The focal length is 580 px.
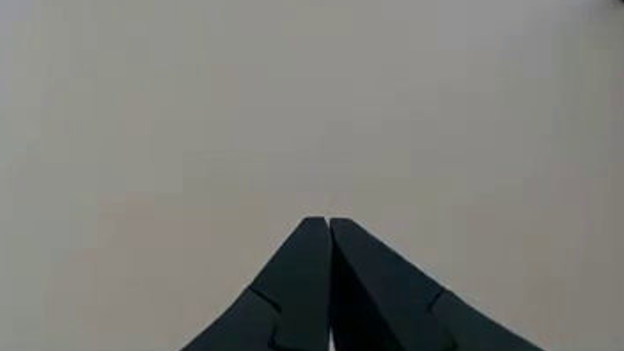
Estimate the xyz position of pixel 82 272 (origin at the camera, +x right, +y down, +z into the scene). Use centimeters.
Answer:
(-8.0, 3.4, 19.6)

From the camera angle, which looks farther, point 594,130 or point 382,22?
point 382,22

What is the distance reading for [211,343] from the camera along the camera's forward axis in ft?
0.20

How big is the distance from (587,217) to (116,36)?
230 mm

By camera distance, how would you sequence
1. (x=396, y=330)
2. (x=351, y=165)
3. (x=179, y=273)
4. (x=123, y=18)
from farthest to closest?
(x=123, y=18), (x=351, y=165), (x=179, y=273), (x=396, y=330)

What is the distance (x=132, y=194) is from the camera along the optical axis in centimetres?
21.8

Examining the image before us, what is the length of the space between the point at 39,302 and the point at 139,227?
0.135 ft

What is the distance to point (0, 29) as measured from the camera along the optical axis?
30.3 centimetres

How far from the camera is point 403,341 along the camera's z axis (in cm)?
6.4

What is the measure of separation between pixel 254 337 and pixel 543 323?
0.14m

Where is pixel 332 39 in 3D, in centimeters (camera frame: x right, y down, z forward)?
(0.9, -6.5, 27.2)

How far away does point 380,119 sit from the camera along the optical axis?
0.23 metres

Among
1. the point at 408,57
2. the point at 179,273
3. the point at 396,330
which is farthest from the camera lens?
the point at 408,57

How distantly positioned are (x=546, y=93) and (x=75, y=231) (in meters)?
0.19

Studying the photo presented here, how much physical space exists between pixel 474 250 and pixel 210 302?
0.285 ft

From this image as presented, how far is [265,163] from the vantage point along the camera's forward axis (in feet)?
0.73

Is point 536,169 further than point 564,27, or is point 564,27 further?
point 564,27

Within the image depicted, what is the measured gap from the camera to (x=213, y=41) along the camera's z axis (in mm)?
279

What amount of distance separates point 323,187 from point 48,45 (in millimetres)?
176

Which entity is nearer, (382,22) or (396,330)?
(396,330)

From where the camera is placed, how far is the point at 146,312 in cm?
18.5

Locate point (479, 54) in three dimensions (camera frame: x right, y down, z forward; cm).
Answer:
(7.3, -5.4, 25.6)

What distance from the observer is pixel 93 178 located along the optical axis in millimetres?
225
